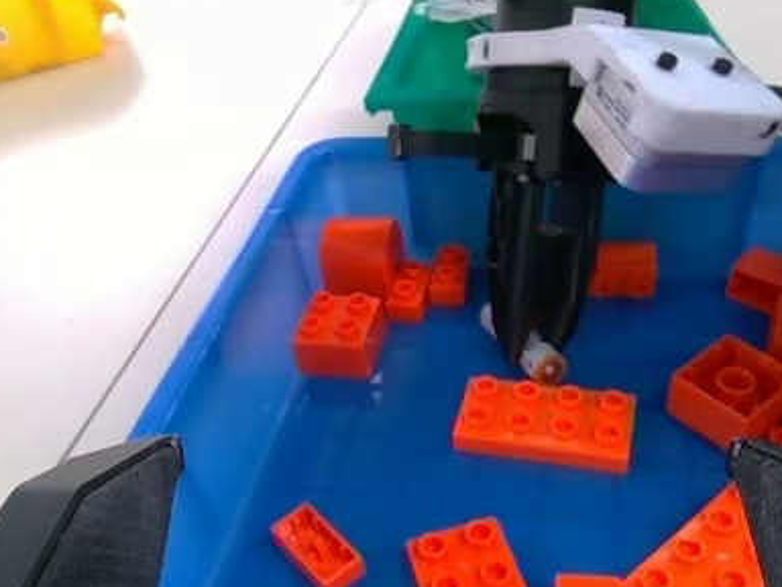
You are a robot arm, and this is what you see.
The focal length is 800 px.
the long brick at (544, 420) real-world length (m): 0.060
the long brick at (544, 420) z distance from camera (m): 0.283
